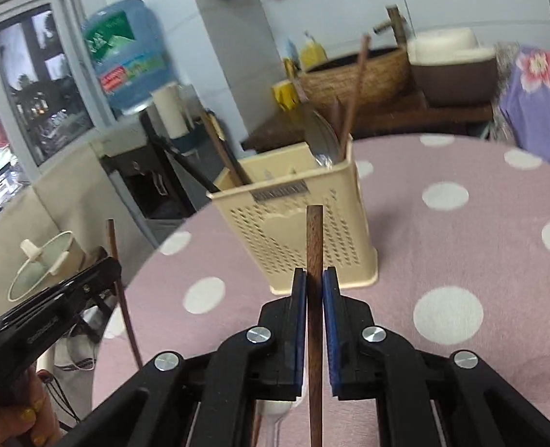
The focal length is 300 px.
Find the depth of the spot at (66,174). 91.8 centimetres
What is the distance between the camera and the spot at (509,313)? 21.0 centimetres
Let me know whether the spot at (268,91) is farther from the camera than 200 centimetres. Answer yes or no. no
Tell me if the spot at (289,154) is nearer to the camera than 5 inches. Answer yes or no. no
